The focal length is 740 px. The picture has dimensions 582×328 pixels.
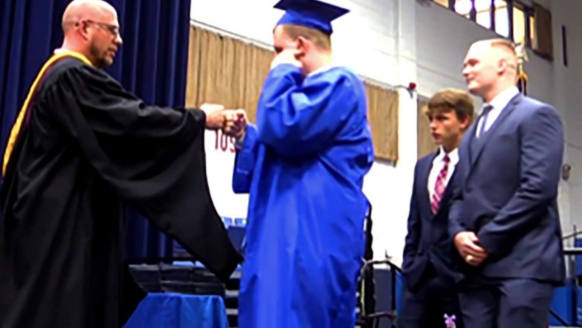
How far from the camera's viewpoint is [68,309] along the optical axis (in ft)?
7.83

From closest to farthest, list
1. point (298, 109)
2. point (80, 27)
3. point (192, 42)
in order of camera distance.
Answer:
1. point (298, 109)
2. point (80, 27)
3. point (192, 42)

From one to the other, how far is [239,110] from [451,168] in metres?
0.96

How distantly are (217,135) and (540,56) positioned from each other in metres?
9.10

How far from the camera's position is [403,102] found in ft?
39.3

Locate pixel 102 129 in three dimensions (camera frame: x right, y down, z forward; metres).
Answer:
(-0.62, -0.11, 2.45)

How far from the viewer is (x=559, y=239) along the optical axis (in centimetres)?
249

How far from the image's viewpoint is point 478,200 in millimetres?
2534

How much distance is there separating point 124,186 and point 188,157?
0.85 feet

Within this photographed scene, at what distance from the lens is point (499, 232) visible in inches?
93.7

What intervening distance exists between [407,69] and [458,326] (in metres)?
9.58

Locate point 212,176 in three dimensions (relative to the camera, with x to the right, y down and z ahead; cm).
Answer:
(-95, 15, 883)

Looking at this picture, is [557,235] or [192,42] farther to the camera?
[192,42]

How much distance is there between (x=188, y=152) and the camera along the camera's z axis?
8.46ft

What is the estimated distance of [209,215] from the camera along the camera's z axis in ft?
8.33

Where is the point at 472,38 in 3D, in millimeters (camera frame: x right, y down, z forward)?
(3400, -2348, 13811)

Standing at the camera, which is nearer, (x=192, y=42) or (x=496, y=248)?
(x=496, y=248)

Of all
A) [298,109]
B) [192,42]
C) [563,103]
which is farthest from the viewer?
[563,103]

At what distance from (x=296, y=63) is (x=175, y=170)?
0.57 meters

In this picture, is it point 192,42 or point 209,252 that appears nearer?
point 209,252

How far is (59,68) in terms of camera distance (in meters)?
2.52

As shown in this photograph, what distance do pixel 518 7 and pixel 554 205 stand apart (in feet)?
44.6

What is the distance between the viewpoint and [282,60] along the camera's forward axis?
2377mm
